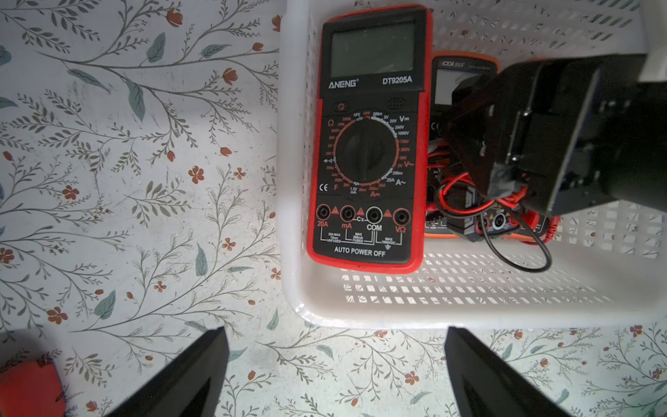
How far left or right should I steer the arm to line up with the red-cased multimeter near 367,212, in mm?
Close to 24 millimeters to the right.

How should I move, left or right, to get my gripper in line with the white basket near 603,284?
Should be right.

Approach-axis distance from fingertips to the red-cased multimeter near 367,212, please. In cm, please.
About 8.5 centimeters, forward only.

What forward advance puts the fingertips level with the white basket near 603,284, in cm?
12.1 centimeters more.

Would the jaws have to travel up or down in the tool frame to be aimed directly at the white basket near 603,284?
Shift down.

